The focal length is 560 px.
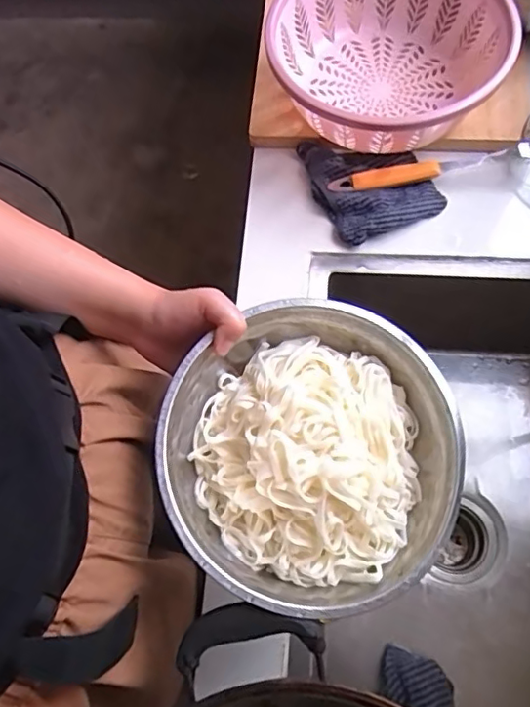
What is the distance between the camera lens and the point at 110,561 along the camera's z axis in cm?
38.1

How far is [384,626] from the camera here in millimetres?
711

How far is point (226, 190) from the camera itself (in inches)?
70.62

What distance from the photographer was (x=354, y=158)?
0.719 metres

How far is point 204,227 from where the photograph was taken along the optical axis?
1860mm

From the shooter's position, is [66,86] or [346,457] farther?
[66,86]

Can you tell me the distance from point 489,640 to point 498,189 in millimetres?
566

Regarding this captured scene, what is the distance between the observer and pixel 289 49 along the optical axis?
748mm

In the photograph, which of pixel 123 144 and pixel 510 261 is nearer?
pixel 510 261

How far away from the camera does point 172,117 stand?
1794 mm

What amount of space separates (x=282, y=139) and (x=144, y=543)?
1.826ft

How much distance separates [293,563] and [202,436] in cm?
11.6

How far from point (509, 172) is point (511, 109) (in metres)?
0.091

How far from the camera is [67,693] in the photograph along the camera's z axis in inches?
14.16

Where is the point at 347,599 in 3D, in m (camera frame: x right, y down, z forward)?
(0.056, 0.167, 0.386)

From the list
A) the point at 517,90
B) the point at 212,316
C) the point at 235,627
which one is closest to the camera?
the point at 235,627

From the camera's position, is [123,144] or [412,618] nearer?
[412,618]

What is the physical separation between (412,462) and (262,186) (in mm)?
447

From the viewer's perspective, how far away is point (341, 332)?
474 millimetres

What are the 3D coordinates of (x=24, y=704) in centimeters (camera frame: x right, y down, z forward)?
(-14.4, 21.0, 34.1)

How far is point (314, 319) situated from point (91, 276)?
7.09 inches

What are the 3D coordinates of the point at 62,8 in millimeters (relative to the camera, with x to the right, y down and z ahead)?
(-774, -1321, 2138)

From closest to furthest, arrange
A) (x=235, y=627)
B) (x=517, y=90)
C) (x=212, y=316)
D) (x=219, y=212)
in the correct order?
(x=235, y=627) → (x=212, y=316) → (x=517, y=90) → (x=219, y=212)
